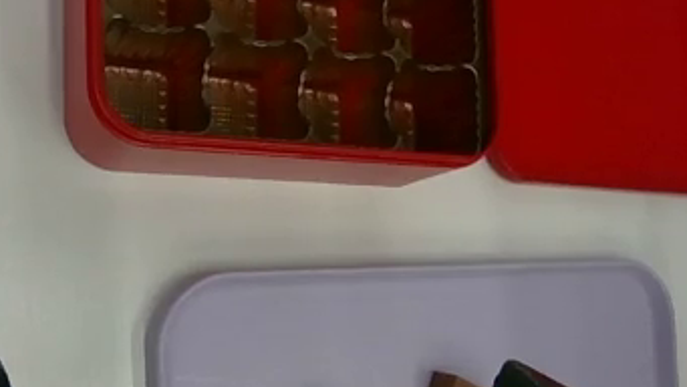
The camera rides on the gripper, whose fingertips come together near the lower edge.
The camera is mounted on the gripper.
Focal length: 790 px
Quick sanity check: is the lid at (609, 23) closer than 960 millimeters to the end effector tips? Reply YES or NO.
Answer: YES
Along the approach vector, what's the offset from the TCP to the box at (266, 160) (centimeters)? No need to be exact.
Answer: 17
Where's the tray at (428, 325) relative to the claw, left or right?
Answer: right
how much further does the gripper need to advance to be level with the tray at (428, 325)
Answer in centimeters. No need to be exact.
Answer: 16
